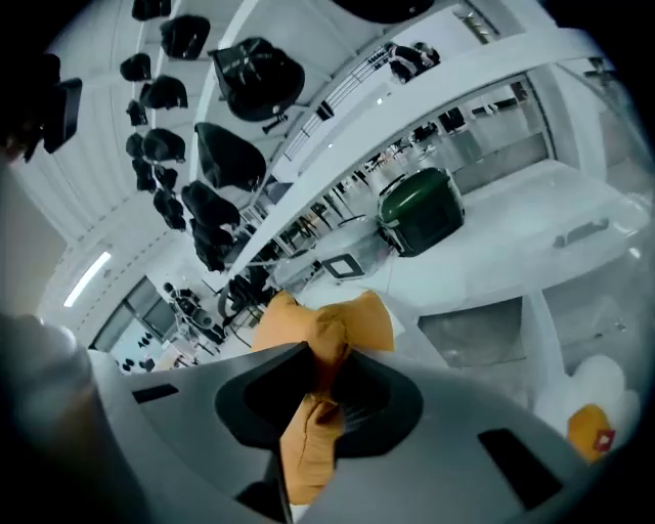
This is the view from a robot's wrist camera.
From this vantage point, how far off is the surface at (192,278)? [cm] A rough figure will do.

About 297 centimeters.

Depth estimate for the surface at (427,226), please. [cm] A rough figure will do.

About 48 centimeters.

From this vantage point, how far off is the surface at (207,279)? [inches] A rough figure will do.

About 126 inches.

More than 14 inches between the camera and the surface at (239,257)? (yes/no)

Yes.

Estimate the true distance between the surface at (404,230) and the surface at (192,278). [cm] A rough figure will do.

About 414 centimeters.

